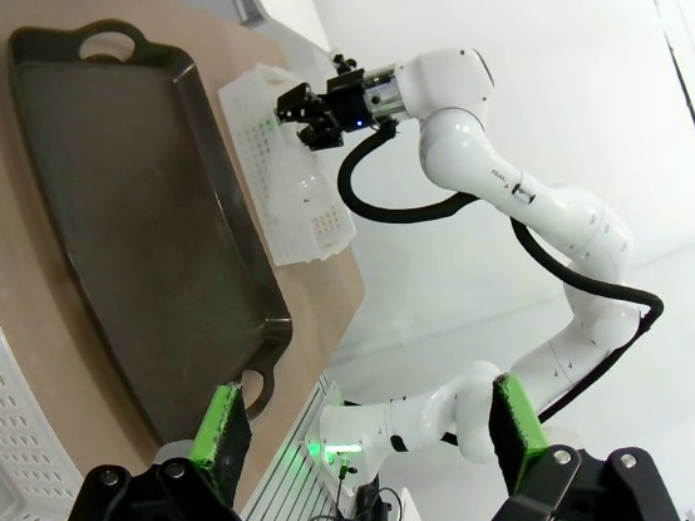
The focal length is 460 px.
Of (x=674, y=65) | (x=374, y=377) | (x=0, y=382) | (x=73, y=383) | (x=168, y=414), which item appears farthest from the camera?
(x=374, y=377)

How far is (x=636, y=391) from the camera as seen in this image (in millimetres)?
1516

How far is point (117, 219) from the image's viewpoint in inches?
14.42

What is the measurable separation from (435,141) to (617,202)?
119.8 cm

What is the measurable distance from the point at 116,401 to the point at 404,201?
143.9 cm

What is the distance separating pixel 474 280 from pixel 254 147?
4.159 ft

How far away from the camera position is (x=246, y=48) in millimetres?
742

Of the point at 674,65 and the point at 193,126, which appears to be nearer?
the point at 193,126

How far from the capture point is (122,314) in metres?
0.346

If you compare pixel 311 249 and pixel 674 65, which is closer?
pixel 311 249

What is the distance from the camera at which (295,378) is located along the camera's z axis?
2.021 ft

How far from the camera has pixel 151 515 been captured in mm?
90

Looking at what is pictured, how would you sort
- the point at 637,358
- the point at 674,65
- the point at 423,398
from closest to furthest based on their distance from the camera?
the point at 423,398, the point at 674,65, the point at 637,358

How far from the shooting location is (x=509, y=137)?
1.461 metres

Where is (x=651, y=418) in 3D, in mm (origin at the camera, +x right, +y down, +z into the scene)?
(1271, 667, 1528)

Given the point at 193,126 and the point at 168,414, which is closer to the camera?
the point at 168,414

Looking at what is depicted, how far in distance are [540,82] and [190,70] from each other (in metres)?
1.257

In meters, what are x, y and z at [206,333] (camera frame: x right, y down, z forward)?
(-0.145, 0.075, 0.450)

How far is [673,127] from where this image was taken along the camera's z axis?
1249 millimetres

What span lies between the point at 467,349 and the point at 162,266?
1.586 meters

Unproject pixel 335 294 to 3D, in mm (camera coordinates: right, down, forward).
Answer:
(-23, 64, 864)

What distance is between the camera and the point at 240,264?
1.808ft

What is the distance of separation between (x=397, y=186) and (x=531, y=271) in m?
0.596
